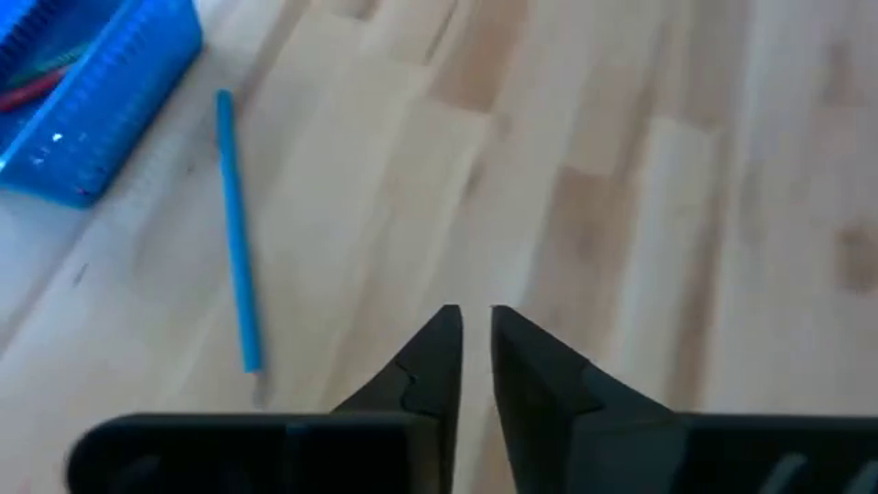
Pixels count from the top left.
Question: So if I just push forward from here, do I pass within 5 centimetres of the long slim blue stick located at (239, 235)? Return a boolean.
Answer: false

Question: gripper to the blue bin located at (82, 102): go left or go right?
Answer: left

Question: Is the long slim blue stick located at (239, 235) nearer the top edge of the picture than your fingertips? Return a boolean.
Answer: true

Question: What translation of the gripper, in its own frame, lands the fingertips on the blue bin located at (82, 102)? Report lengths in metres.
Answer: left 0.178 metres, up 0.050 metres and forward 0.119 metres

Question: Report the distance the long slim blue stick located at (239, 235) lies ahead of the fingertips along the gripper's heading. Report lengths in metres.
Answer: 0.120 metres

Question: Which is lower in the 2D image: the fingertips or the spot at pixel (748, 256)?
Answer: the fingertips

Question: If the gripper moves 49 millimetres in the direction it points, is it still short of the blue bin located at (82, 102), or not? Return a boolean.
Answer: true

